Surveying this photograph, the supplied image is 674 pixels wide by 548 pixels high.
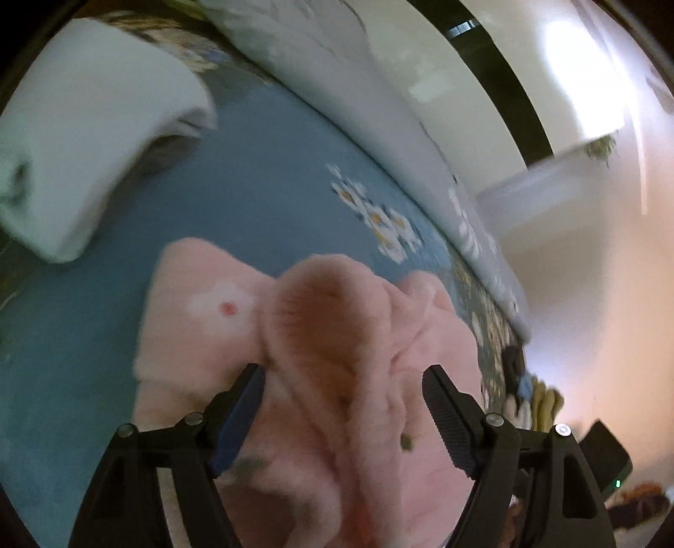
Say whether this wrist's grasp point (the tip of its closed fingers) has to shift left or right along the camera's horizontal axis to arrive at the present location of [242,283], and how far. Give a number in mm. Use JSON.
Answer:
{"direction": "left", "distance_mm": 53}

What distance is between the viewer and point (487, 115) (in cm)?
124.1

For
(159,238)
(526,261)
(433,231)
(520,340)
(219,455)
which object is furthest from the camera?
(526,261)

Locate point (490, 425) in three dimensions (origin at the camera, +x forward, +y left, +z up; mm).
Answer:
(65, -49, -43)

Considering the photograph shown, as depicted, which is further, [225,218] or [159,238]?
[225,218]

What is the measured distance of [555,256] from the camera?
196.9 centimetres

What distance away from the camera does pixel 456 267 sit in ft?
1.966

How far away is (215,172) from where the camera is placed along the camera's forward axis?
204mm

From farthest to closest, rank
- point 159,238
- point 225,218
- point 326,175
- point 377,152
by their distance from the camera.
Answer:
point 377,152
point 326,175
point 225,218
point 159,238

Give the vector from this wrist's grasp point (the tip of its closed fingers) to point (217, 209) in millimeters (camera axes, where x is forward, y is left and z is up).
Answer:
(65, 104, 108)

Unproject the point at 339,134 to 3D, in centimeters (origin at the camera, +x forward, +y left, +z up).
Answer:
(43.0, 0.0, 31.1)

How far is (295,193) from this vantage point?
10.86 inches

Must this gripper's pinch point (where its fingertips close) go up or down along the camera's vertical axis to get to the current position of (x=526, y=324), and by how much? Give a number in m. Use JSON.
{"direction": "down", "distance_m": 0.101}

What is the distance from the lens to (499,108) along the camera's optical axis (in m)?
1.164

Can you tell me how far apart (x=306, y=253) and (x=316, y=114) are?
0.327m

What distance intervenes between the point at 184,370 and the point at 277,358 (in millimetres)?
46

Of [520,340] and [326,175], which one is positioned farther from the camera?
[520,340]

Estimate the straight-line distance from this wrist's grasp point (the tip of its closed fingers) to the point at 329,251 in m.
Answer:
0.173

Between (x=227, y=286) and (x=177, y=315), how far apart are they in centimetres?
3.2

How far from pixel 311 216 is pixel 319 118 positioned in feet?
0.876

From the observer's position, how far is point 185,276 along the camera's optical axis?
0.376 ft

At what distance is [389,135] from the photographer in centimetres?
47.3

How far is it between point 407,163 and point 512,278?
93.2cm

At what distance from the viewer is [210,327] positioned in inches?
4.45

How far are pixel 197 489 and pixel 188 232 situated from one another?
178mm

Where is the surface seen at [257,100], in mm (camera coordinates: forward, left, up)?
(288, 122, 288)
